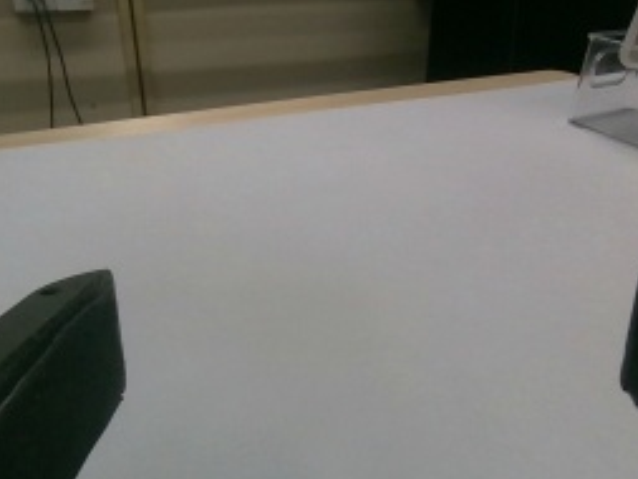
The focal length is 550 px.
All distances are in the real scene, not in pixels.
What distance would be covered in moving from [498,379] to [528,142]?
270 millimetres

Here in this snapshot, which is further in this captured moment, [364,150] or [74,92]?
[74,92]

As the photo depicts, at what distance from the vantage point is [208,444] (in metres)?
0.182

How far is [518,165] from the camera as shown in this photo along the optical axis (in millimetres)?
392

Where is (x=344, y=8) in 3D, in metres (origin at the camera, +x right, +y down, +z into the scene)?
(0.075, -0.689, 1.657)

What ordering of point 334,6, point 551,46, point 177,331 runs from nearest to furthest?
1. point 177,331
2. point 551,46
3. point 334,6

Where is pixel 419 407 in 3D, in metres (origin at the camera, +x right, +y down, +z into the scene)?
(0.037, 0.062, 0.200)

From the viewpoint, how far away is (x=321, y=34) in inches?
65.49

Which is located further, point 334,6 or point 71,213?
point 334,6

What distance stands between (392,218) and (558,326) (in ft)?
0.366

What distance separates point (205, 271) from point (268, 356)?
0.067m

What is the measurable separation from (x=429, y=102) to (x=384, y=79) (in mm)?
1461

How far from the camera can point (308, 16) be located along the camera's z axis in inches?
63.30

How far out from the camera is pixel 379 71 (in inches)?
73.24

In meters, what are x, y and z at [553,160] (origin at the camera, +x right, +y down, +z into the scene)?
(0.172, -0.058, 0.404)

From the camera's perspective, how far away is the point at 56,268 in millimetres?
261

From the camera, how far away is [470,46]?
4.644ft

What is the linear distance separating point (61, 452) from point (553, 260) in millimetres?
267

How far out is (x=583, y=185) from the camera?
36.7 cm

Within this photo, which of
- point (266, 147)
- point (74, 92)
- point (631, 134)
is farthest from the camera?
point (74, 92)

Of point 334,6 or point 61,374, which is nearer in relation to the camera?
point 61,374

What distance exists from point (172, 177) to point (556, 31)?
1.173 meters

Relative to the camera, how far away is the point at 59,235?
0.285 metres
